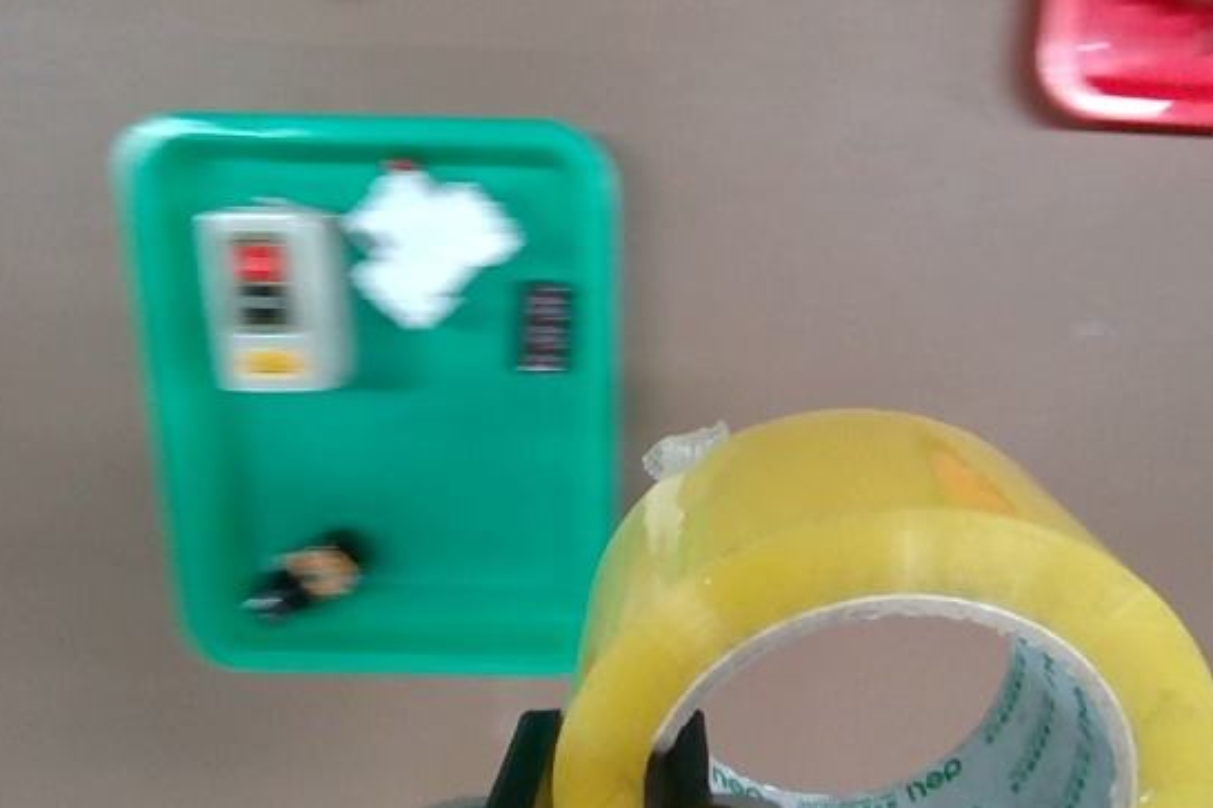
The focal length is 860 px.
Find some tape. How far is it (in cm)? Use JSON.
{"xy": [1076, 802], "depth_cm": 15.8}
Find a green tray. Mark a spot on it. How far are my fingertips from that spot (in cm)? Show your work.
Where the fingertips would meet: at (612, 758), depth ≈ 16.4 cm
Green tray: at (465, 462), depth ≈ 53.3 cm
Forward = object depth - fingertip depth = 53.3 - 16.4 = 36.9 cm
Right of the fingertips ≈ -11.4 cm
Down from the fingertips ≈ -4.4 cm
Straight-line distance = sqrt(forward^2 + right^2 + down^2) = sqrt(36.9^2 + (-11.4)^2 + (-4.4)^2) = 38.9 cm
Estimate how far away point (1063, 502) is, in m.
0.548
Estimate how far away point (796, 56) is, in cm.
47.2
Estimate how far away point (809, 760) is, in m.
0.599
